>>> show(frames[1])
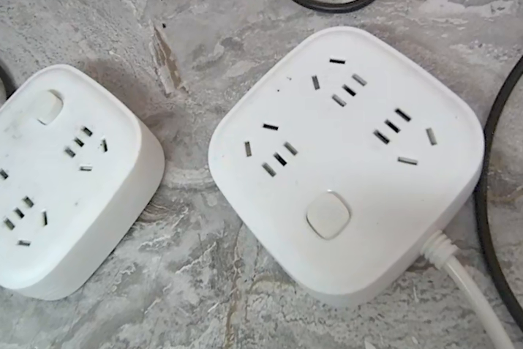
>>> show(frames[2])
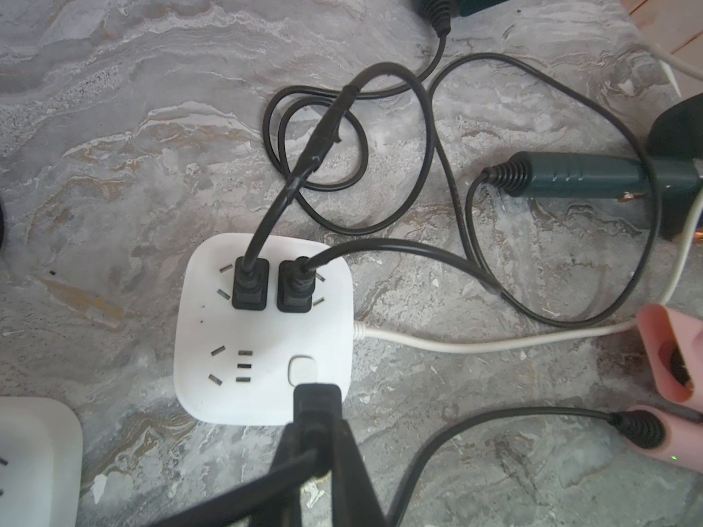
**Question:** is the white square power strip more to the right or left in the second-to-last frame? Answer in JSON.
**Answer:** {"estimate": "right"}

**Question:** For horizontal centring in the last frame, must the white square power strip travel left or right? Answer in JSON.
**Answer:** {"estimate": "right"}

